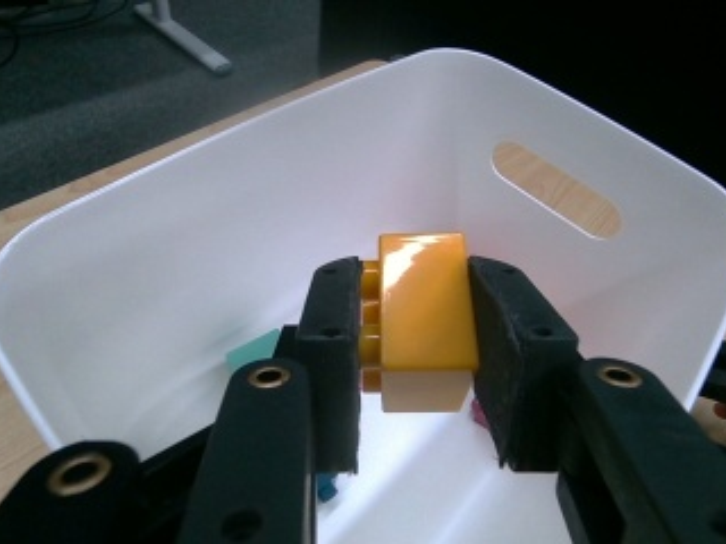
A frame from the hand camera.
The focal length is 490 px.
The distance from the camera to pixel x=715, y=372 is 274 millimetres.
The distance from the camera to pixel x=121, y=103 is 1450 millimetres.
The distance from the camera to pixel x=718, y=250 is 219 millimetres.
The distance from the camera to pixel x=48, y=411 is 128 millimetres.
